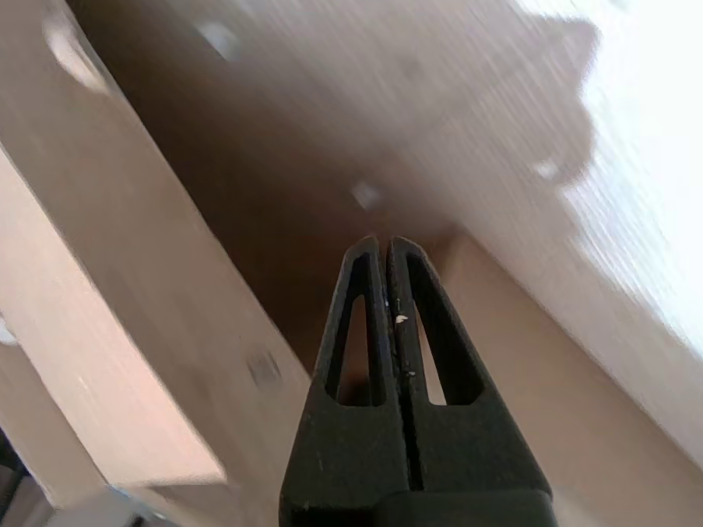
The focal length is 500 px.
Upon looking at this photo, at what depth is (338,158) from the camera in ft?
0.736

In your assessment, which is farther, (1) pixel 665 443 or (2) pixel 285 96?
(1) pixel 665 443

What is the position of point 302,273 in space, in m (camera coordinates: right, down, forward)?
(-0.029, 0.006, 0.299)

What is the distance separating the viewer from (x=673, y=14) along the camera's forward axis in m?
0.142

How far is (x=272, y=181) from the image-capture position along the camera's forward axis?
251mm

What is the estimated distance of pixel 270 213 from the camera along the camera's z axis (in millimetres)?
270

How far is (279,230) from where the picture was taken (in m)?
0.279

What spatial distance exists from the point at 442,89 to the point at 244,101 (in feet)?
0.289

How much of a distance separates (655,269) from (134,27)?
9.45 inches

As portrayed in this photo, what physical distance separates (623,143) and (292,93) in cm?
12.6

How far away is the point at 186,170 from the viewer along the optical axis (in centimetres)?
26.9

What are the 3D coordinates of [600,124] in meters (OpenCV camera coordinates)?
(0.084, -0.047, 0.171)

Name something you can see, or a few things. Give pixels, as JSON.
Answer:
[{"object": "shoebox", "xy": [99, 297]}]

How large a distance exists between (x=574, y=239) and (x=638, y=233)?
0.024 metres

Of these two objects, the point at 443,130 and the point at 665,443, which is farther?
the point at 665,443

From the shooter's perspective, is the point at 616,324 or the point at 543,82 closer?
the point at 543,82

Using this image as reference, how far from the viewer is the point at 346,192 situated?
0.238m

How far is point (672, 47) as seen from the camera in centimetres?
14.7
